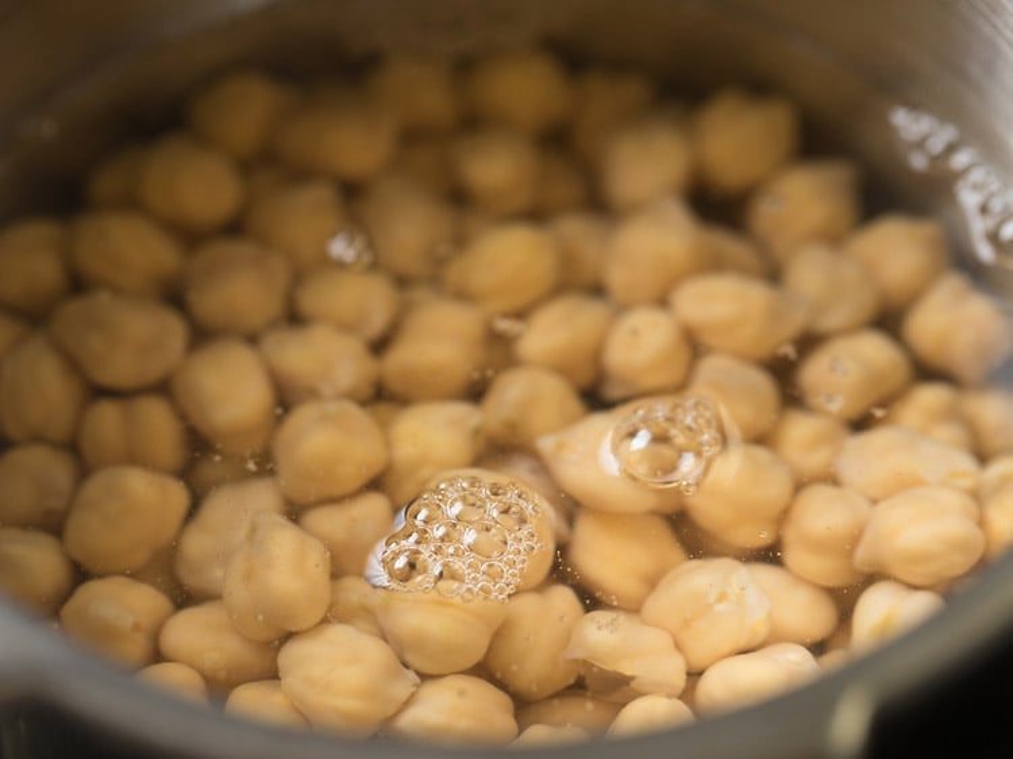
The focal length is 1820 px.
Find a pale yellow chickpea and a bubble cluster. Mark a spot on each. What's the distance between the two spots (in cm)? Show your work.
Pale yellow chickpea: pixel (902, 463), depth ≈ 18.4 cm
Bubble cluster: pixel (461, 540), depth ≈ 17.8 cm
Difference in the image plane ≈ 4.5 cm
Depth difference = 18.4 - 17.8 = 0.6 cm
Distance = sqrt(difference in the image plane^2 + depth difference^2) = sqrt(4.5^2 + 0.6^2) = 4.5 cm
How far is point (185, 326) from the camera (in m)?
0.196
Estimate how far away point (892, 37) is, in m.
0.209
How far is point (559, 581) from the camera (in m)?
0.179
